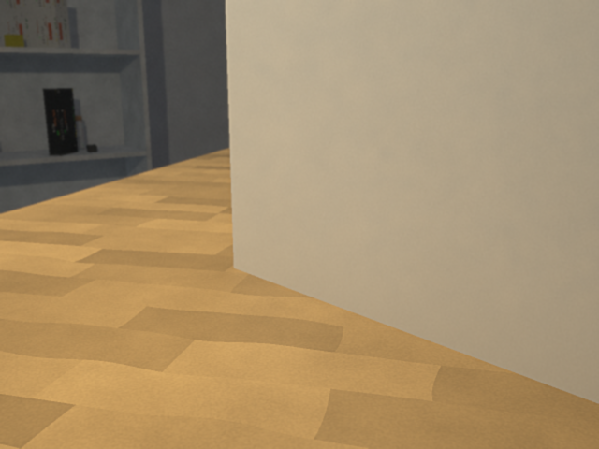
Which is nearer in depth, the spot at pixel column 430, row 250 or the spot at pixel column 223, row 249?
The spot at pixel column 430, row 250.

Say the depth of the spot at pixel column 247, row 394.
~0.151 meters.

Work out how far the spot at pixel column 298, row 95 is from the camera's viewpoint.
~0.207 meters.

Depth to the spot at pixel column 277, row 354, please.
~0.173 meters.

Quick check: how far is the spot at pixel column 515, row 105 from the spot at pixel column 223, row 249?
~0.163 meters.

